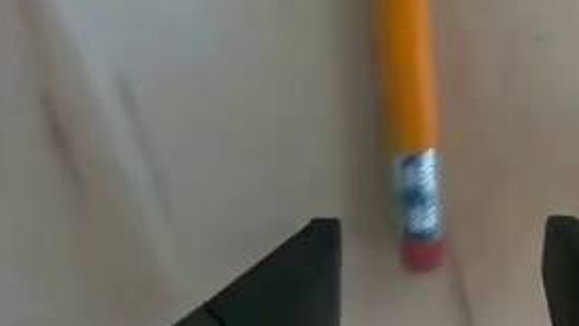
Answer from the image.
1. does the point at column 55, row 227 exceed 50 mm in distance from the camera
yes
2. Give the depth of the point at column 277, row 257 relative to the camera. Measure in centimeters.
9
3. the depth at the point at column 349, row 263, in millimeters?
114
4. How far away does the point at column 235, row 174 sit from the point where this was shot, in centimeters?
11
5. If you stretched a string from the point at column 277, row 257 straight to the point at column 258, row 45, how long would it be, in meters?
0.04
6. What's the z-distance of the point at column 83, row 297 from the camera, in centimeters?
12
